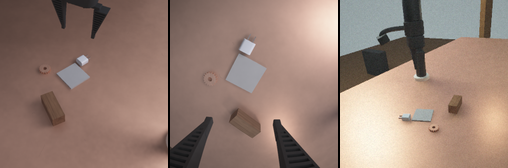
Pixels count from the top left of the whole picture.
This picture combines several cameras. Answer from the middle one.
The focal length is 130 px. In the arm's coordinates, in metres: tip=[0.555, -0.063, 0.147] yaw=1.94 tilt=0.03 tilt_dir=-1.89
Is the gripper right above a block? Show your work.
Block: pixel (245, 123)
Spot straight below the gripper: (250, 75)
Error right in the image ≈ -0.010 m
Error up in the image ≈ -0.120 m
Image right, in the arm's axes = (cos(yaw), sin(yaw)) = (cos(1.94), sin(1.94)) = (-0.361, 0.933)
Image up, in the arm's axes = (-sin(yaw), cos(yaw)) = (-0.933, -0.361)
Move = error right * image right + error up * image up = -0.010 * (-0.361, 0.933) + (-0.120) * (-0.933, -0.361) = (0.116, 0.034) m
Goal = tip + move = (0.555, -0.063) + (0.116, 0.034) = (0.671, -0.029) m
Distance to move = sqrt(0.116^2 + 0.034^2) = 0.121 m
Lined up (within 0.02 m)? 0.121 >= 0.02, so no
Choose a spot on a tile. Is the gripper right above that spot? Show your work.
Tile: pixel (245, 73)
Spot straight below the gripper: (250, 75)
Error right in the image ≈ -0.011 m
Error up in the image ≈ 0.007 m
Image right, in the arm's axes = (cos(yaw), sin(yaw)) = (cos(1.94), sin(1.94)) = (-0.361, 0.933)
Image up, in the arm's axes = (-sin(yaw), cos(yaw)) = (-0.933, -0.361)
Move = error right * image right + error up * image up = -0.011 * (-0.361, 0.933) + 0.007 * (-0.933, -0.361) = (-0.003, -0.013) m
Goal = tip + move = (0.555, -0.063) + (-0.003, -0.013) = (0.552, -0.076) m
Distance to move = sqrt((-0.003)^2 + (-0.013)^2) = 0.013 m
Lined up (within 0.02 m)? 0.013 < 0.02, so yes
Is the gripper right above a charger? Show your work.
Charger: pixel (247, 46)
Spot straight below the gripper: (250, 75)
Error right in the image ≈ -0.008 m
Error up in the image ≈ 0.072 m
Image right, in the arm's axes = (cos(yaw), sin(yaw)) = (cos(1.94), sin(1.94)) = (-0.361, 0.933)
Image up, in the arm's axes = (-sin(yaw), cos(yaw)) = (-0.933, -0.361)
Move = error right * image right + error up * image up = -0.008 * (-0.361, 0.933) + 0.072 * (-0.933, -0.361) = (-0.064, -0.033) m
Goal = tip + move = (0.555, -0.063) + (-0.064, -0.033) = (0.491, -0.096) m
Distance to move = sqrt((-0.064)^2 + (-0.033)^2) = 0.072 m
Lined up (within 0.02 m)? 0.072 >= 0.02, so no
